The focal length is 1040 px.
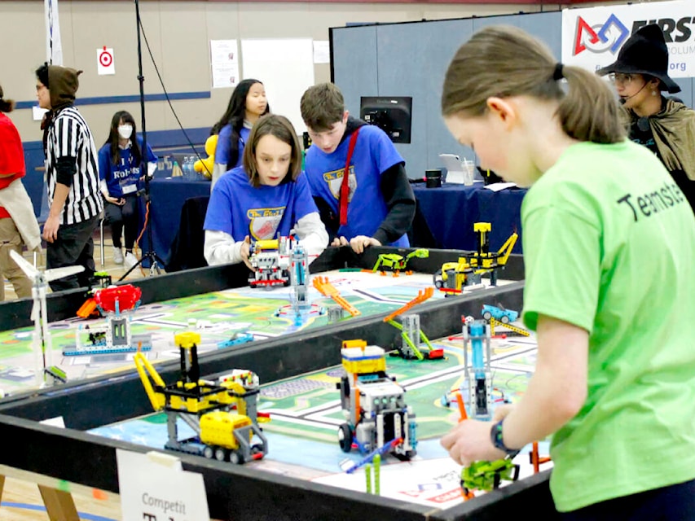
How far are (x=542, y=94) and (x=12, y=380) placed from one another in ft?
4.61

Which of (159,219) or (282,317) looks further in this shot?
(159,219)

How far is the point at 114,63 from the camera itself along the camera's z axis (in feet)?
32.7

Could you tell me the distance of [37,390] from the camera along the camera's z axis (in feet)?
6.24

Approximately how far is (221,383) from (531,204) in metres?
0.73

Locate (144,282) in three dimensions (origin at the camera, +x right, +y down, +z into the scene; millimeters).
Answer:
(-595, 66, 3063)

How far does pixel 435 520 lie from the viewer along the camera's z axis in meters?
1.23

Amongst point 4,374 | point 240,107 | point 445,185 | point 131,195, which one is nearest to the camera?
point 4,374

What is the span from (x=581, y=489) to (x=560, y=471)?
0.04m

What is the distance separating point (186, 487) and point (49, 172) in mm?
3899

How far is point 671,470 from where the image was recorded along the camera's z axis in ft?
3.92

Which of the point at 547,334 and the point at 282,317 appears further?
the point at 282,317

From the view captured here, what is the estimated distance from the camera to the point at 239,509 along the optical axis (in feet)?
4.71

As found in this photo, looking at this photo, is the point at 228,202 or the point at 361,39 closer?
the point at 228,202

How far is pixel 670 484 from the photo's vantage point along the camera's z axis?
1200 millimetres

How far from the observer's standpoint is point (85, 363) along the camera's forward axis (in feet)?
7.77

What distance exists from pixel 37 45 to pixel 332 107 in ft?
21.5

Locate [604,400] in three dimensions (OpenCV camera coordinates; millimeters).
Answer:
(294, 160, 1190)

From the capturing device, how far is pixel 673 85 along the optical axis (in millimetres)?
3234

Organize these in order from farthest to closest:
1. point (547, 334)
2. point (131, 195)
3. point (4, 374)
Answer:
1. point (131, 195)
2. point (4, 374)
3. point (547, 334)

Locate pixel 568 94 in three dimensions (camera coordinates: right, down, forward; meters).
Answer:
(0.26, -0.20, 1.23)

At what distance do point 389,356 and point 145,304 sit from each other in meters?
1.01

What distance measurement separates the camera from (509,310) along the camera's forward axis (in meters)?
2.60
